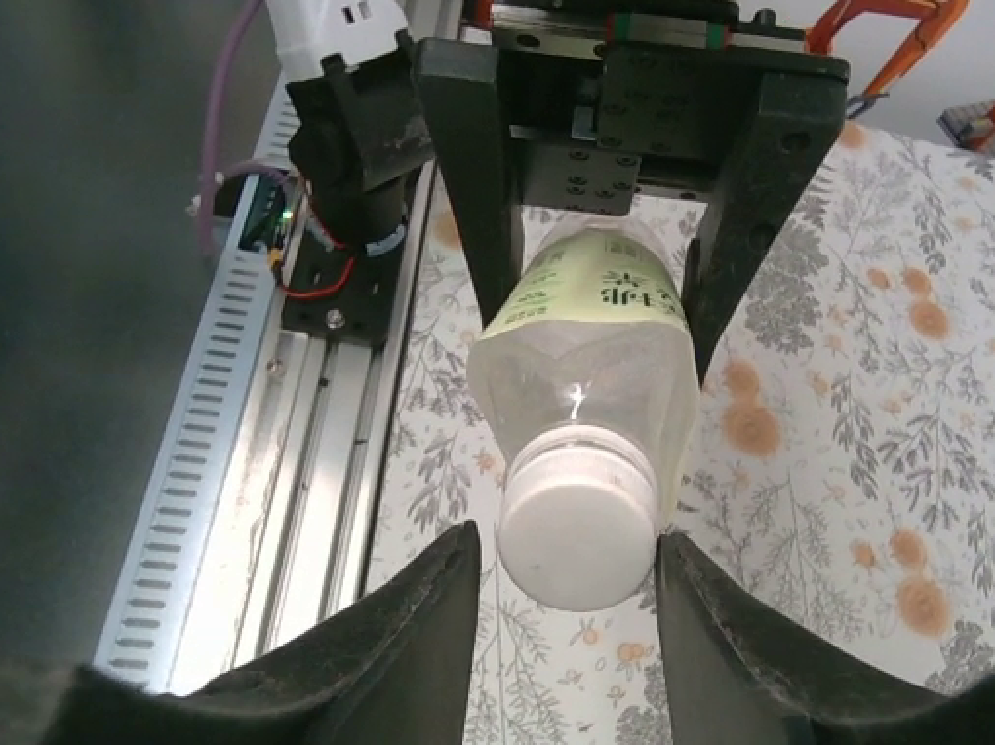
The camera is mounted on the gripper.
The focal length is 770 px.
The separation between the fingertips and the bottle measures 4 cm.
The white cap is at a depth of 14 cm.
